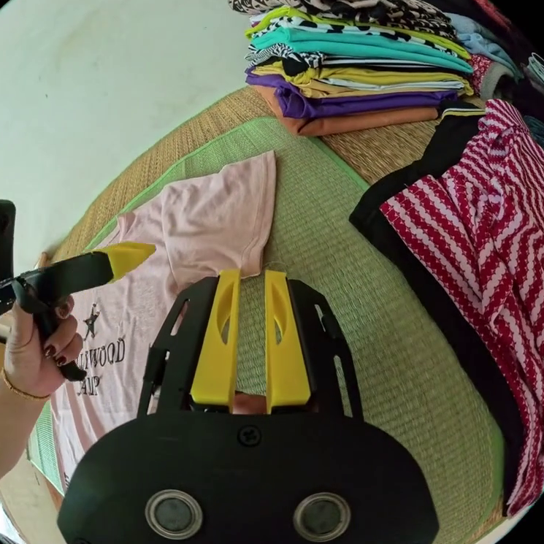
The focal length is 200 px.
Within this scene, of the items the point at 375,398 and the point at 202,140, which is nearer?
the point at 375,398

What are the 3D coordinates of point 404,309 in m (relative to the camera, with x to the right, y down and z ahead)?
(0.097, 0.026, 0.131)

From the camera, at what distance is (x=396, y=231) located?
5.23 inches

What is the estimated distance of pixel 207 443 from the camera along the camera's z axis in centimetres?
3.9

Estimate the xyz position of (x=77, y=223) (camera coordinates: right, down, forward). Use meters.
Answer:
(-0.720, -0.190, 0.529)

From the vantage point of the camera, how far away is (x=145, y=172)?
0.41 meters

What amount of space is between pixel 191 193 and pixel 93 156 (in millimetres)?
503

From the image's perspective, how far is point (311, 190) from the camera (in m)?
0.20

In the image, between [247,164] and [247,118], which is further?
[247,118]

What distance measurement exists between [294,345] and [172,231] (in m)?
0.24

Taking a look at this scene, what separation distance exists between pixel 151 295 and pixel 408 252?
0.895 ft

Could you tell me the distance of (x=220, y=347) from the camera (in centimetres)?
7.1

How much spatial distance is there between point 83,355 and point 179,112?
63.9 centimetres

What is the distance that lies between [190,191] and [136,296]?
0.567 feet

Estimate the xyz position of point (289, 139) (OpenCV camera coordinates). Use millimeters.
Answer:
(28, -183, 251)

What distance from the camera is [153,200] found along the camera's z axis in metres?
0.32

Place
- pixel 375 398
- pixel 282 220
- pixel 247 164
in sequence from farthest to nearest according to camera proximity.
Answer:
1. pixel 247 164
2. pixel 282 220
3. pixel 375 398

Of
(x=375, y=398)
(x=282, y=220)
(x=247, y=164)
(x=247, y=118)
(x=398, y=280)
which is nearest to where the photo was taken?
(x=375, y=398)

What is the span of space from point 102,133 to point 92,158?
92mm

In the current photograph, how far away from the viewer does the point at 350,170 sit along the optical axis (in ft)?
0.65

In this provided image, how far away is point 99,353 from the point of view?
0.23 m

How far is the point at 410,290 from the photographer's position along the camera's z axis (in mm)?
134
